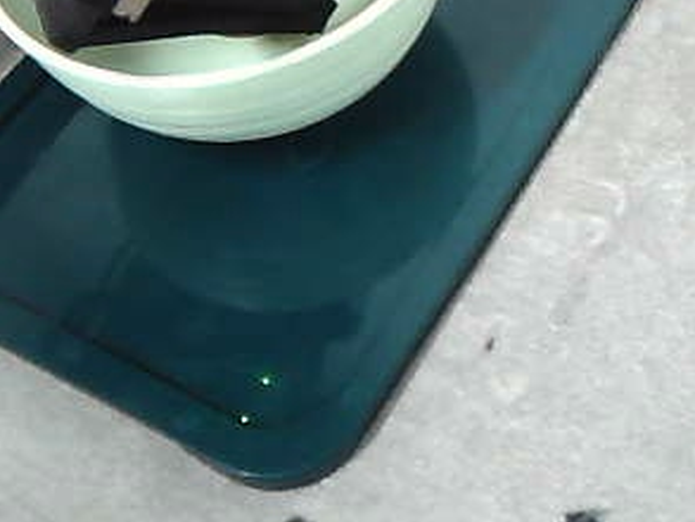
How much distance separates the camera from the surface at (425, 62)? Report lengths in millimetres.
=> It's 333 millimetres away.
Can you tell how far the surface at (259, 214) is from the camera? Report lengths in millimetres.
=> The camera is 314 millimetres from the surface at (259, 214).
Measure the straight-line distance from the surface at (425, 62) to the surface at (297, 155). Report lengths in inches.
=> Looks like 2 inches.
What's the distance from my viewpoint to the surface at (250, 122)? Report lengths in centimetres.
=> 29 centimetres, roughly.
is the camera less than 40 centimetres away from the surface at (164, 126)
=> yes
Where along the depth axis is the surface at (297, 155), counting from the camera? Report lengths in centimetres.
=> Maybe 32 centimetres.
